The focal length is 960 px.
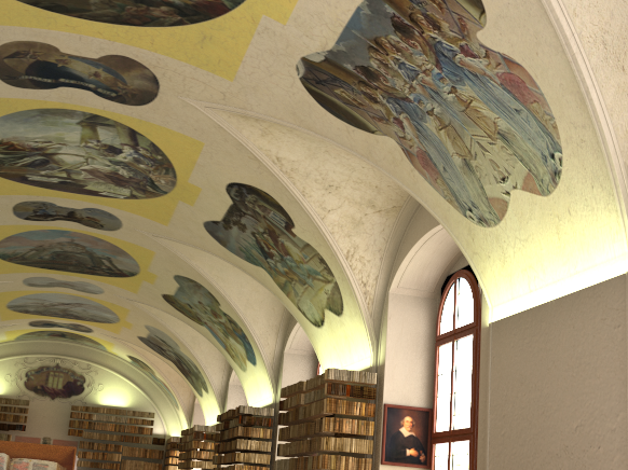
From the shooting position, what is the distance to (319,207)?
626 inches

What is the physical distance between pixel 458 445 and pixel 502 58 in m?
7.31

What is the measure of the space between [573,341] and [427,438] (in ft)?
21.1

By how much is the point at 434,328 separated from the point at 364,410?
1.93 metres

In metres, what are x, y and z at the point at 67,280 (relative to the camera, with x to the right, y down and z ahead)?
(-7.34, 1.37, 28.33)

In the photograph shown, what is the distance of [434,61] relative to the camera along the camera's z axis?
10.6 m

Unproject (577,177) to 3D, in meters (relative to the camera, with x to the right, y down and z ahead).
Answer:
(2.68, -0.58, 9.79)

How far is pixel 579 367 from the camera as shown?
989 cm

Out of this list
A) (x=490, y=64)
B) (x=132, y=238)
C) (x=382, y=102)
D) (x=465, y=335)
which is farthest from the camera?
(x=132, y=238)

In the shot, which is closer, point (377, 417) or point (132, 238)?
point (377, 417)

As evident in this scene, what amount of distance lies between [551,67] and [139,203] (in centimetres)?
1209

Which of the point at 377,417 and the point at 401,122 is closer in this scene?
the point at 401,122

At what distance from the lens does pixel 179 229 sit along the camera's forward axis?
67.4ft

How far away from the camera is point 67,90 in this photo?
14.8 m

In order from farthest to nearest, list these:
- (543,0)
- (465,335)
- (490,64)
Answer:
(465,335) → (490,64) → (543,0)

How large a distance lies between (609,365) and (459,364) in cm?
611

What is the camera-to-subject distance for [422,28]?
10.2 m

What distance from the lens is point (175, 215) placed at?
19788 millimetres

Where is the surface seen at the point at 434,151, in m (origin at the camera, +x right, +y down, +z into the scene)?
(1.48, -1.03, 11.85)

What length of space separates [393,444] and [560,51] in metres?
8.64

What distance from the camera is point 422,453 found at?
15970 millimetres

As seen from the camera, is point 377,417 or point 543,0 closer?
point 543,0

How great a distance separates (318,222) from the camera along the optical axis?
16029 mm
